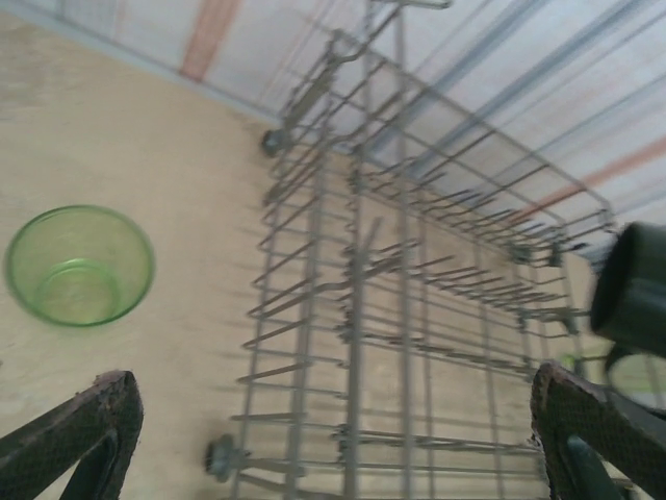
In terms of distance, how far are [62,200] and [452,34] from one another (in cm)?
42.5

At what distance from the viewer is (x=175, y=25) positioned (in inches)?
17.18

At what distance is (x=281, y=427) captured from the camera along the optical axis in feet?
1.253

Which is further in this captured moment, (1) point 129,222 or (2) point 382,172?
(2) point 382,172

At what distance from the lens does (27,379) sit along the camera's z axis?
0.295 meters

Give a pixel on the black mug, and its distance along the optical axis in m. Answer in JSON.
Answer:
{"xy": [632, 286], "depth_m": 0.237}

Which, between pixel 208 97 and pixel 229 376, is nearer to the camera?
pixel 229 376

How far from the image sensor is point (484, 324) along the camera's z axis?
601 mm

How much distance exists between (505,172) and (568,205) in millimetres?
177

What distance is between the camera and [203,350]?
14.59 inches

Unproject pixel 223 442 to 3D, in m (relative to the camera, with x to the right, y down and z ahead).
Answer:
(-0.086, 0.159, 0.328)

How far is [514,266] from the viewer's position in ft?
2.269

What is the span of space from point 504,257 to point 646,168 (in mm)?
255

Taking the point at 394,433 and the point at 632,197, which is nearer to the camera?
the point at 394,433

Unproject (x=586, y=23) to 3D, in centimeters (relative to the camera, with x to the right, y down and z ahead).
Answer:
(27.4, -23.8, 42.6)

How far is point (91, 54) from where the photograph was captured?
41.6 cm

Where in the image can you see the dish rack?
[415, 260]

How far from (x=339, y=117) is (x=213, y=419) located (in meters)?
0.390

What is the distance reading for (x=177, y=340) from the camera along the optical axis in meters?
0.362
